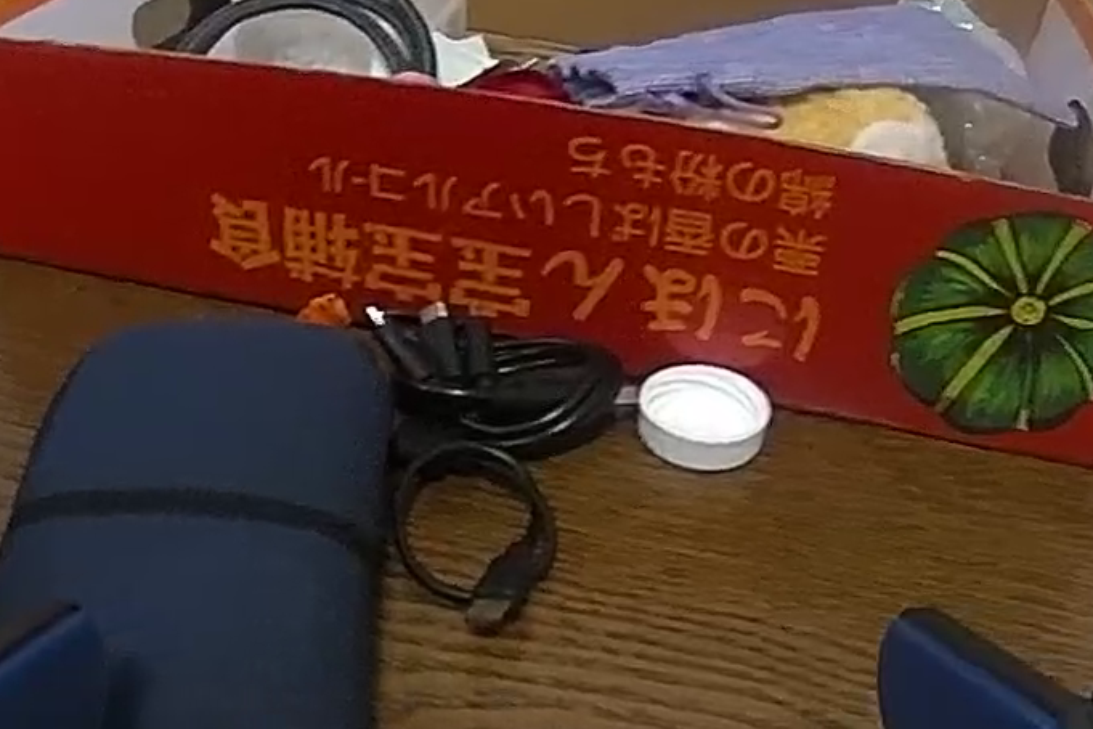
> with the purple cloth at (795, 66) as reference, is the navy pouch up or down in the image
Down
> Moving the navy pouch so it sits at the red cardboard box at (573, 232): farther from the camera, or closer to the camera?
Farther
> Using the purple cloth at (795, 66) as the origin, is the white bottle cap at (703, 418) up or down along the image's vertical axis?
Down
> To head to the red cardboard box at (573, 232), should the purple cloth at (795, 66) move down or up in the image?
Down
